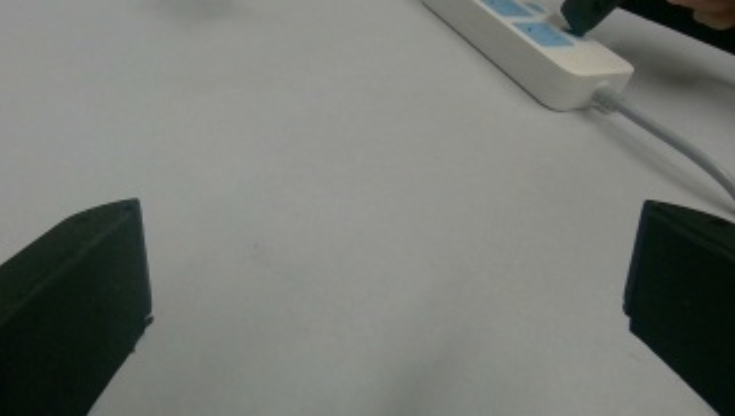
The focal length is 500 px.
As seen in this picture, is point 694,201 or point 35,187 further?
point 694,201

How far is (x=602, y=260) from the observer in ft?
0.785

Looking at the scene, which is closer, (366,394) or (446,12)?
(366,394)

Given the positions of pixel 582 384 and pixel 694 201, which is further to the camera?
pixel 694 201

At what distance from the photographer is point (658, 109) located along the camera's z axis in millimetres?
376

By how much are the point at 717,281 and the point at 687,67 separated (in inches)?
18.56

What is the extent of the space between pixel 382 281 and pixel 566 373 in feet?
0.246

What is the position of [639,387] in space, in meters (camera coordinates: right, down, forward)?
(0.101, 0.066, 0.193)

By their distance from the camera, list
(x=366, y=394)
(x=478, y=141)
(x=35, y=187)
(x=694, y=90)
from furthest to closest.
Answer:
(x=694, y=90) > (x=478, y=141) > (x=35, y=187) > (x=366, y=394)

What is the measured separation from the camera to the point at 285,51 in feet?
0.996

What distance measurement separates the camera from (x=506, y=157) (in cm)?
28.1

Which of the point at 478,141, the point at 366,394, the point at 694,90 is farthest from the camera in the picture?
the point at 694,90

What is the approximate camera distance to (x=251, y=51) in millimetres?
294

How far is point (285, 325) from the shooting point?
17.4 centimetres

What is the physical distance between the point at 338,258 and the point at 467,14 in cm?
25.3

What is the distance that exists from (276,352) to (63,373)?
0.341 feet

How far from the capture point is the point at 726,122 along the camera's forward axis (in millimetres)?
388

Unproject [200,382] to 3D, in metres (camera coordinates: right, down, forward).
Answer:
(-0.051, 0.054, 0.153)

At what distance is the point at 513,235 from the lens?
0.775 feet

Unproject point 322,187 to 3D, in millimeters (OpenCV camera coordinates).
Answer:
(-21, -10, 227)

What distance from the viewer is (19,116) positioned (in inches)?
8.32

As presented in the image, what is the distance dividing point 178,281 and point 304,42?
0.198m

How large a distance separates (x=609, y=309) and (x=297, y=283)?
13.3 cm
